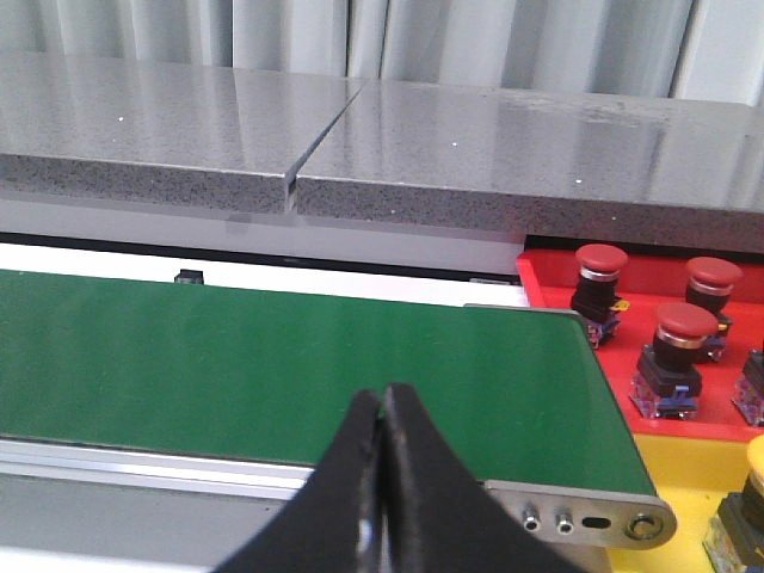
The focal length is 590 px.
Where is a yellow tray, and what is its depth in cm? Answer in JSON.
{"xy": [694, 472], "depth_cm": 34.2}
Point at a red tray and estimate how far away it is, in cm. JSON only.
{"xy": [651, 281], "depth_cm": 55.1}
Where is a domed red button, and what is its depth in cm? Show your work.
Location: (598, 257)
Edge pixels: (577, 257), (627, 257)
Apparent span = 627 − 577 = 50 px
Real span ≈ 3.6 cm
Depth = focal length × real span / apparent span = 590 × 3.6 / 50 = 42.5 cm
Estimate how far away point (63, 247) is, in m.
0.60
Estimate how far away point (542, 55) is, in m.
1.15
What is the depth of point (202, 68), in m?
1.07
